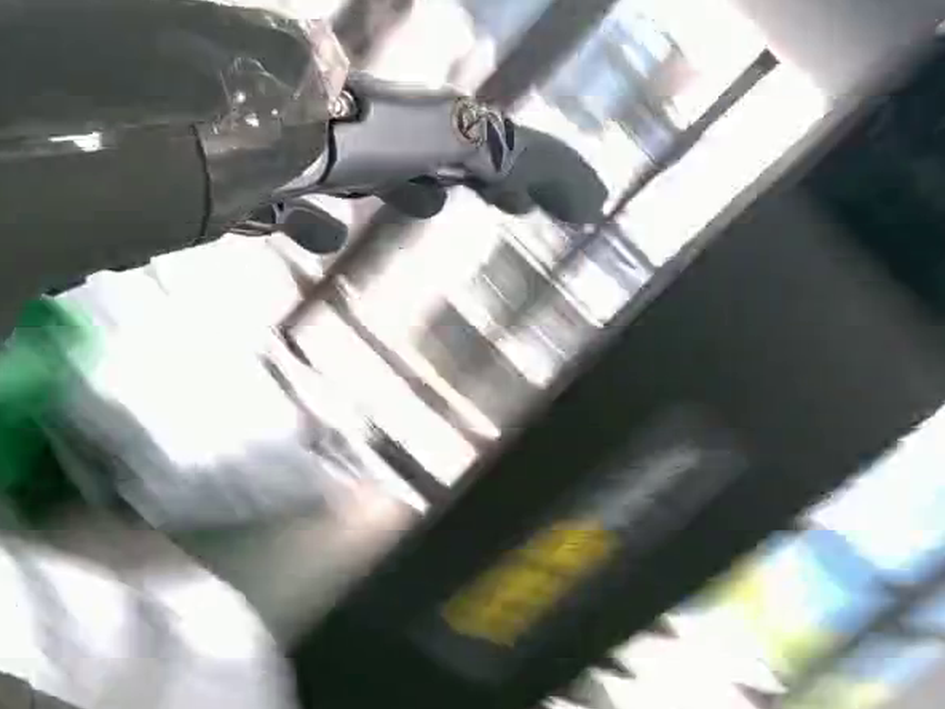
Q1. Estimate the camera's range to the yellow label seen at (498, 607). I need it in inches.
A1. 15.7 inches

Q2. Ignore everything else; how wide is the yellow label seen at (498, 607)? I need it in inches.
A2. 1.6 inches

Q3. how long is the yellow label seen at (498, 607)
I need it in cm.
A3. 10.1 centimetres

